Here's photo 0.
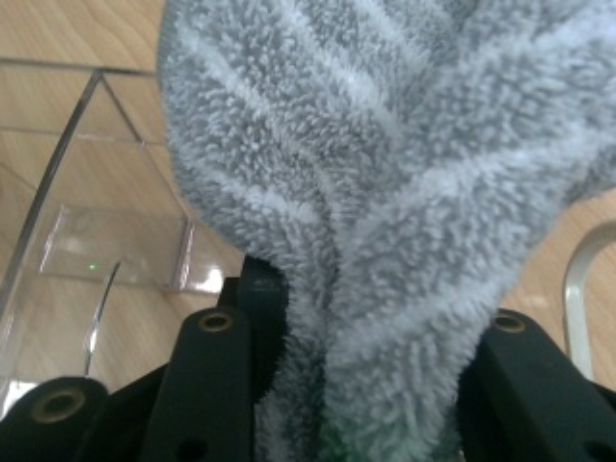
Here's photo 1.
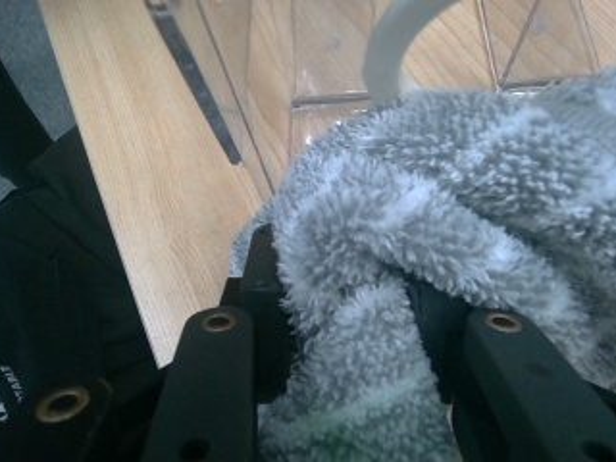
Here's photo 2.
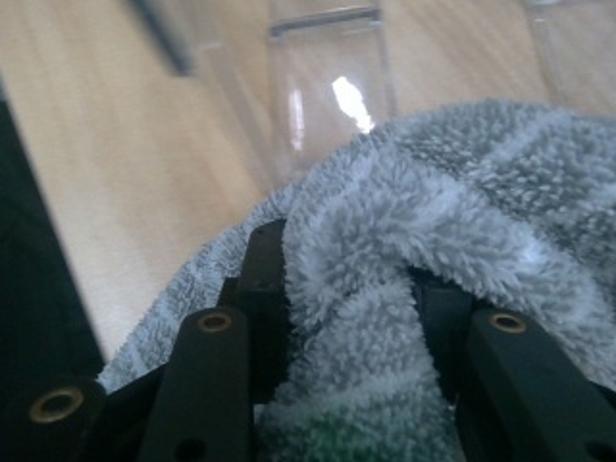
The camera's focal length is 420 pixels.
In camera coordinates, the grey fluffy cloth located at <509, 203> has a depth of 0.083 meters.
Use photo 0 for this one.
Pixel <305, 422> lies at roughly 0.081 meters from the camera.
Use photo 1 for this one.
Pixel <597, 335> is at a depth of 0.087 meters.
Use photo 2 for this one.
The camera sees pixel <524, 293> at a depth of 0.079 meters.
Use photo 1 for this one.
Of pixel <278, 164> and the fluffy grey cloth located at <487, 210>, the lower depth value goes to the fluffy grey cloth located at <487, 210>.
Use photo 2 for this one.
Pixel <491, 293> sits 0.078 meters from the camera.
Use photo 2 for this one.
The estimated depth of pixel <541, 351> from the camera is 0.063 meters.
